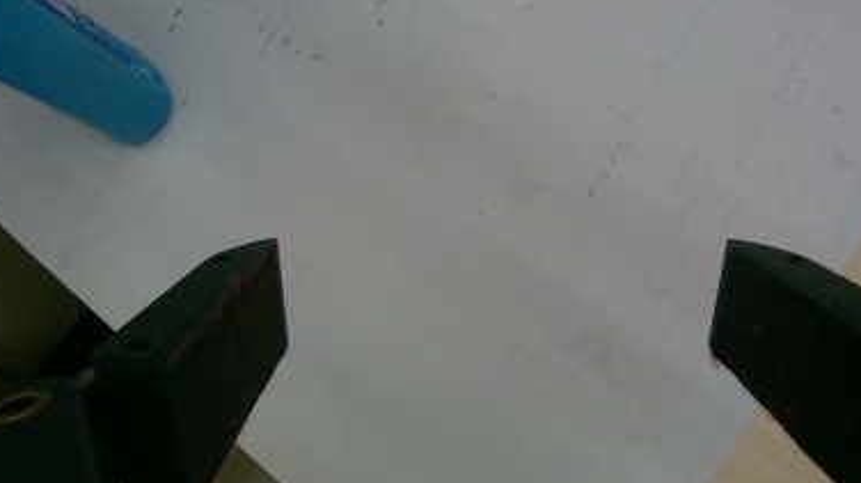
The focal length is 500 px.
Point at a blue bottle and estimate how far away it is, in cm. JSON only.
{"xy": [37, 44], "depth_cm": 23.3}
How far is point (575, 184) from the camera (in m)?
0.27
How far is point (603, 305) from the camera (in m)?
0.26
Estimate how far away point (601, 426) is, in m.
0.24
